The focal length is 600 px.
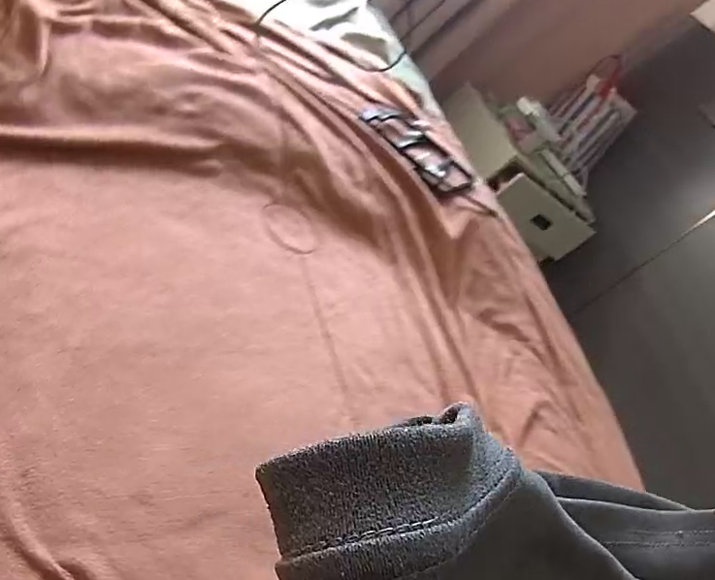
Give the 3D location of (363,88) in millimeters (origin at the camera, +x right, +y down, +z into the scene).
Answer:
(6, -287, 813)

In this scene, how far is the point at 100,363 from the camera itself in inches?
12.37

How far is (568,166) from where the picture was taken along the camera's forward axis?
1.74 meters

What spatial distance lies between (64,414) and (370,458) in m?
0.24

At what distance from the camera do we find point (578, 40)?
5.414 feet

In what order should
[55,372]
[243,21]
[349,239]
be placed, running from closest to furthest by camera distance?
[55,372] → [349,239] → [243,21]

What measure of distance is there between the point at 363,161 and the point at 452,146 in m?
0.25

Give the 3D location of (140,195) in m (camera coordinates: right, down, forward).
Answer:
(-0.163, -0.079, 0.434)

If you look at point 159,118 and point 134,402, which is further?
point 159,118

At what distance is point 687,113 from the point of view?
5.354 feet

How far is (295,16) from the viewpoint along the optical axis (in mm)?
895

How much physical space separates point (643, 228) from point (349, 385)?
1515 millimetres

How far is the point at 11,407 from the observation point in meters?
0.26

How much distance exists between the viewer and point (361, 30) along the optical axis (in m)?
1.05

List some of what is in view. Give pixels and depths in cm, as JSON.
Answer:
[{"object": "bed", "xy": [9, 324], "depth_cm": 28.9}]

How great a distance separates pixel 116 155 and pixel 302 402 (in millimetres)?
248

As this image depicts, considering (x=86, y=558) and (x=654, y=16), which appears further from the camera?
(x=654, y=16)

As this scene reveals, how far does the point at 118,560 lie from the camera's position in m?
0.24
